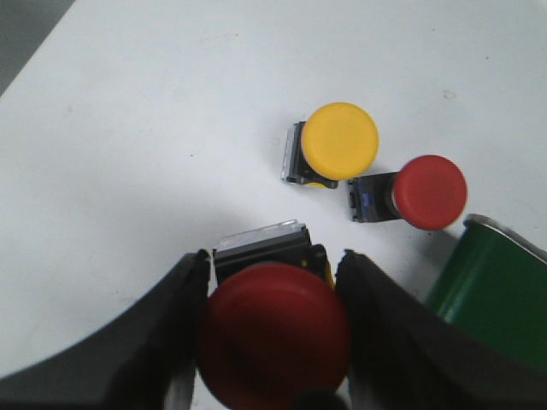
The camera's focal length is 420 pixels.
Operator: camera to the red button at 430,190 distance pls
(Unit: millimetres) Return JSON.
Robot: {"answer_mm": 210}
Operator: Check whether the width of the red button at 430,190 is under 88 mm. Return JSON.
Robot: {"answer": true}
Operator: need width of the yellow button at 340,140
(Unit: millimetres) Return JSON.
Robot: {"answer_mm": 38}
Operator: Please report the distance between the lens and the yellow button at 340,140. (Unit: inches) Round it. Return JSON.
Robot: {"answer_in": 8}
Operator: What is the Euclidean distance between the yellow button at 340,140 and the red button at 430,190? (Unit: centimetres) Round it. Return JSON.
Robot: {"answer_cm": 5}
